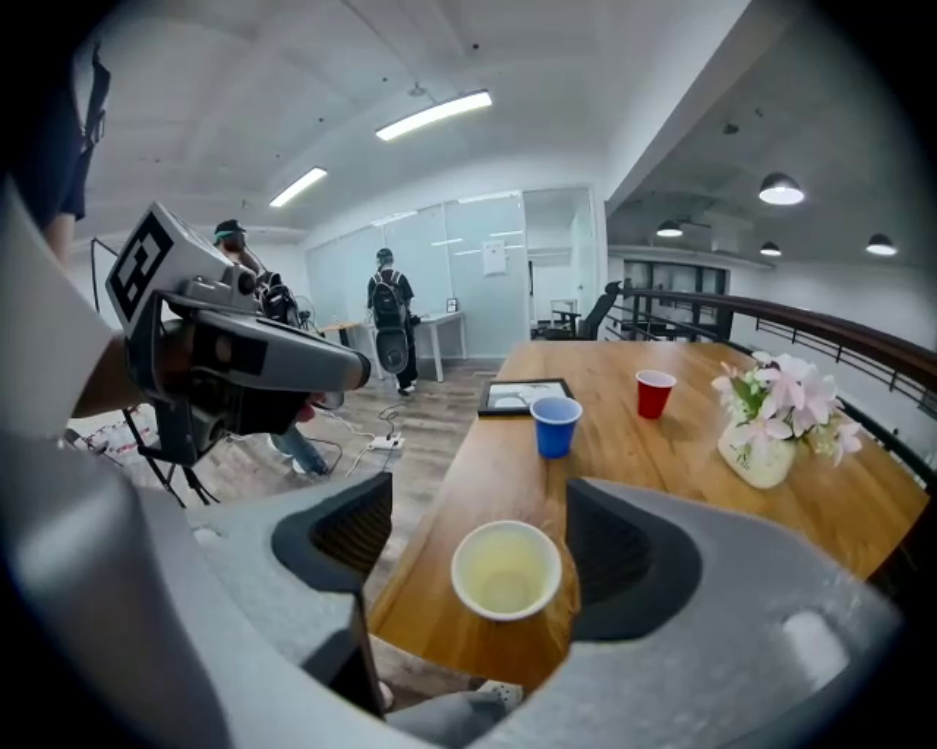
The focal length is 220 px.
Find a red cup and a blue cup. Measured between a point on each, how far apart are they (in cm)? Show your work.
Red cup: pixel (655, 386), depth ≈ 33.2 cm
Blue cup: pixel (554, 414), depth ≈ 33.7 cm
Difference across the image ≈ 20.3 cm
Depth difference = 33.7 - 33.2 = 0.5 cm
Straight-line distance = √(difference across the image² + depth difference²) = √(20.3² + 0.5²) = 20.3 cm
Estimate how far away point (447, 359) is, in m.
3.628
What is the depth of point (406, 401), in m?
2.278
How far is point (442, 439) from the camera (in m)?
1.625
